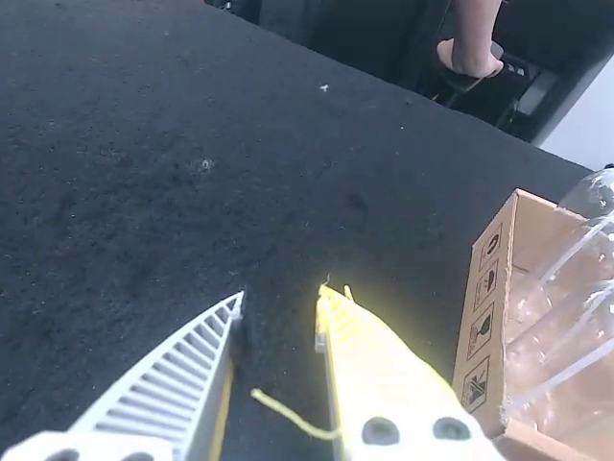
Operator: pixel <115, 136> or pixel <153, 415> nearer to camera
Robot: pixel <153, 415>
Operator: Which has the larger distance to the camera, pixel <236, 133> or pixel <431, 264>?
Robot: pixel <236, 133>
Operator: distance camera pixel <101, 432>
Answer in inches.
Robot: 3.0 inches
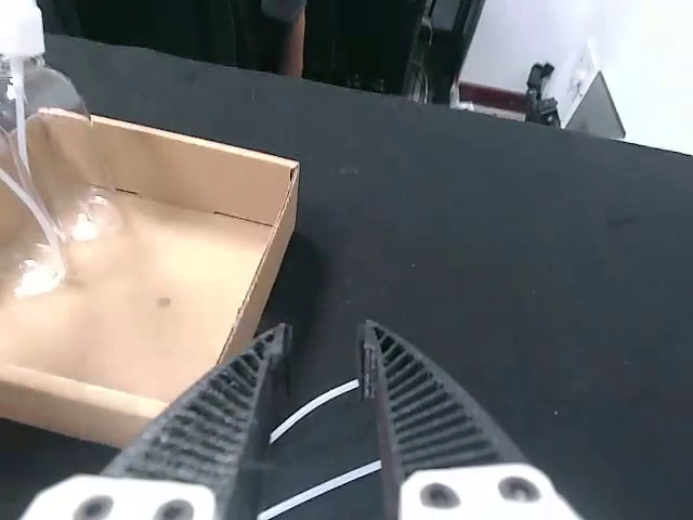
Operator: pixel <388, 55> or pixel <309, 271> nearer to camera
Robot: pixel <309, 271>
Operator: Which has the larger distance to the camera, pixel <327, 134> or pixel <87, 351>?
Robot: pixel <327, 134>
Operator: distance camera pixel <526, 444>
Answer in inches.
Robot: 10.7 inches
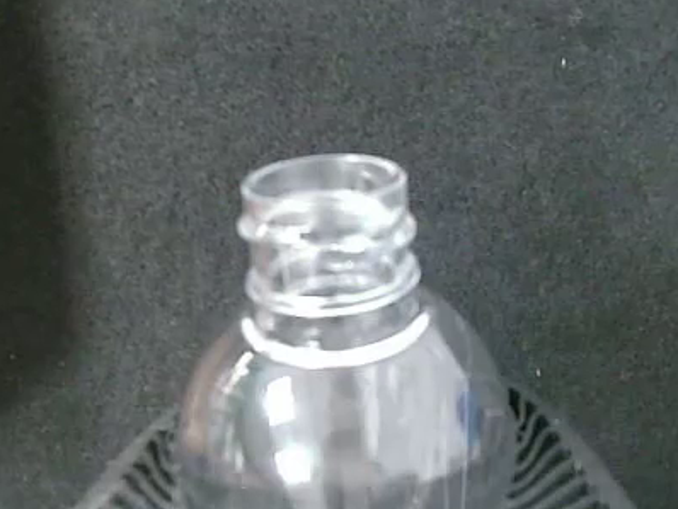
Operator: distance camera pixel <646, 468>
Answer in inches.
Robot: 6.2 inches
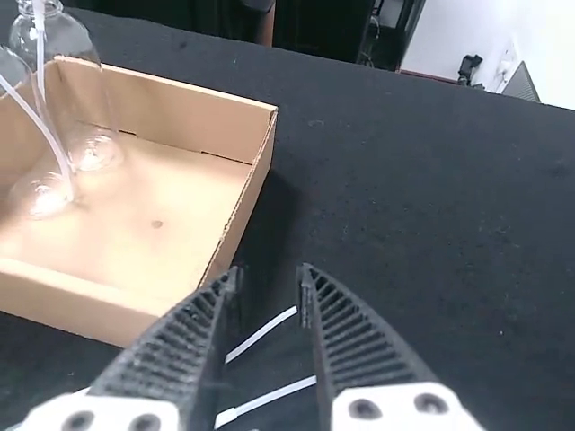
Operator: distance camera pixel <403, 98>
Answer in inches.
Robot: 17.2 inches
